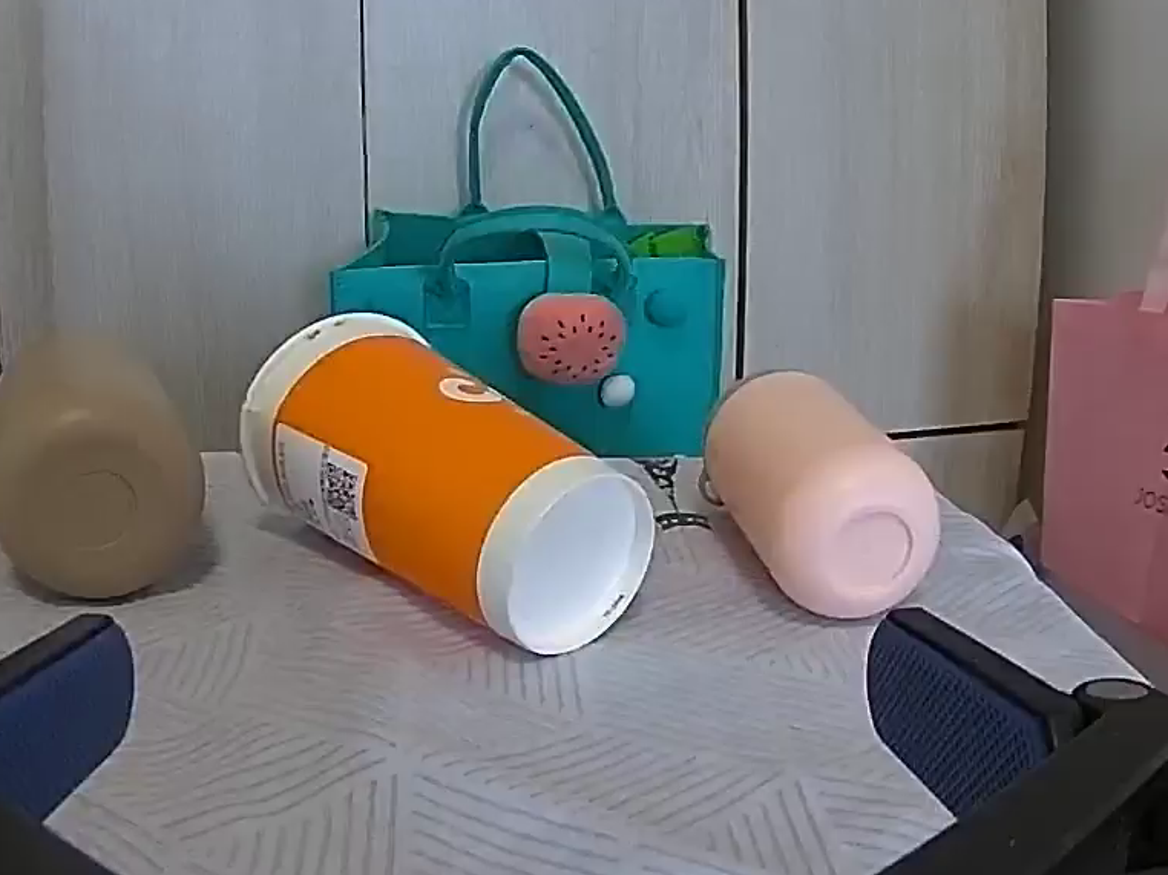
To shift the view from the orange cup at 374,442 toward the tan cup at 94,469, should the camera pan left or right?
Left.

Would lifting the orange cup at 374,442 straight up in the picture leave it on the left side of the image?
Yes.

